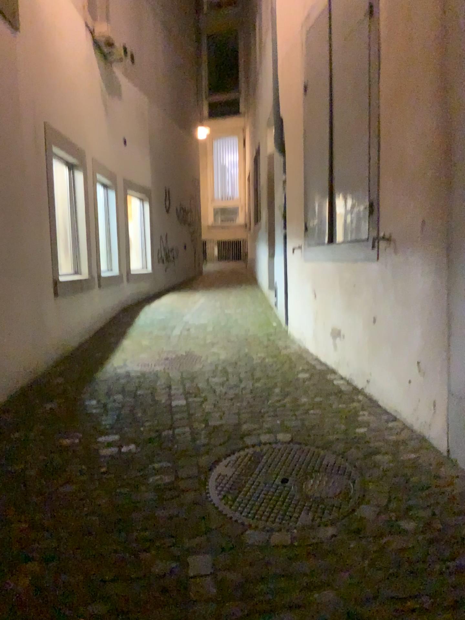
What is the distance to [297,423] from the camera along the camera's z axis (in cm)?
295

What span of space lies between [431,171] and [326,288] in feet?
5.40

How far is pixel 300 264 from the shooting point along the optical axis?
4.77m

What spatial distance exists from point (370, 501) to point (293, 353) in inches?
92.7

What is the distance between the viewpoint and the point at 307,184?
174 inches

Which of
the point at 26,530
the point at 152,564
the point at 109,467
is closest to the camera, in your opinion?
the point at 152,564

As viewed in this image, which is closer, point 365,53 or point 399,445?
point 399,445

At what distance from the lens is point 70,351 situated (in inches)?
185

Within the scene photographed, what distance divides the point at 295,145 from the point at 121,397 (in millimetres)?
2800

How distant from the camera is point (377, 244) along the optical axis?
312 cm

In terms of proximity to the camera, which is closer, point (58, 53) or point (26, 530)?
point (26, 530)

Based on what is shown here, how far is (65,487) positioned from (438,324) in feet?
6.36

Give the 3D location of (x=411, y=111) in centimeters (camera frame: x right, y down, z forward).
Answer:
(93, -99, 263)

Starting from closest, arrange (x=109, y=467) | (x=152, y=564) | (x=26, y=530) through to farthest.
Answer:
(x=152, y=564) < (x=26, y=530) < (x=109, y=467)

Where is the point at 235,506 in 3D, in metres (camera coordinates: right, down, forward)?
(0.01, 0.86, 2.17)

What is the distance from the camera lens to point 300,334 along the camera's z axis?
483 centimetres

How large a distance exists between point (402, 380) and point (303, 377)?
101 cm

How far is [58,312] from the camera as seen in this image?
4398 millimetres

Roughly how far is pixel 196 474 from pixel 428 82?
218 cm

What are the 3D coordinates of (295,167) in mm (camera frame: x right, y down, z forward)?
(600, -1275, 4789)

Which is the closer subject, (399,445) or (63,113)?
(399,445)

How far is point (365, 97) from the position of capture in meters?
3.17

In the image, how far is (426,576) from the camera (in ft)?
5.63
